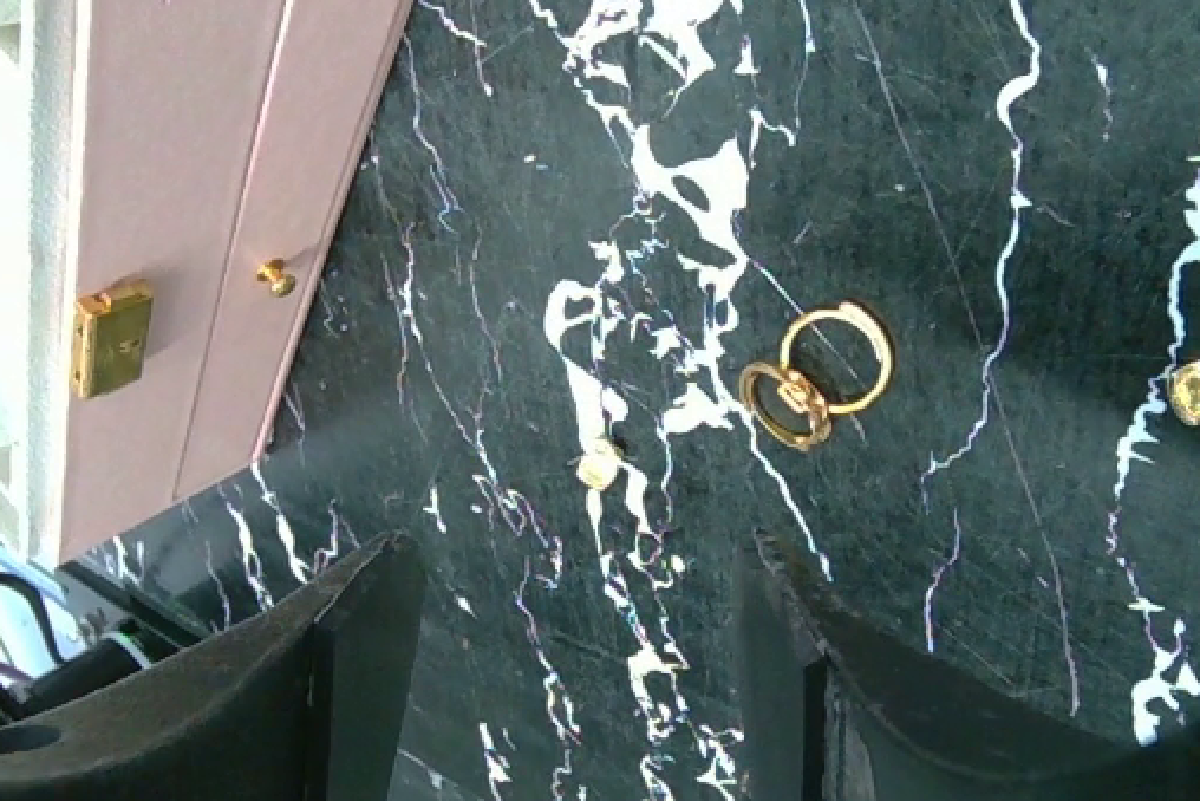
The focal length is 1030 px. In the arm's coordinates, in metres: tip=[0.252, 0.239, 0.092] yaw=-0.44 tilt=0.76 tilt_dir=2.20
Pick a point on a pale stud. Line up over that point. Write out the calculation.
Pale stud: at (596, 469)
Where the gripper would land: (832, 367)
Offset right in the picture ~ -0.058 m
Offset up in the picture ~ -0.045 m
Picture right, in the arm's axes = (cos(yaw), sin(yaw)) = (cos(-0.44), sin(-0.44)) = (0.905, -0.426)
Picture up, in the arm's axes = (-sin(yaw), cos(yaw)) = (0.426, 0.905)
Move = offset right * picture right + offset up * picture up = -0.058 * (0.905, -0.426) + (-0.045) * (0.426, 0.905) = (-0.072, -0.016) m
Target = tip + move = (0.252, 0.239) + (-0.072, -0.016) = (0.180, 0.223) m
Distance to move = sqrt((-0.072)**2 + (-0.016)**2) = 0.074 m
Lined up already (within 0.02 m)? 0.074 >= 0.02, so no
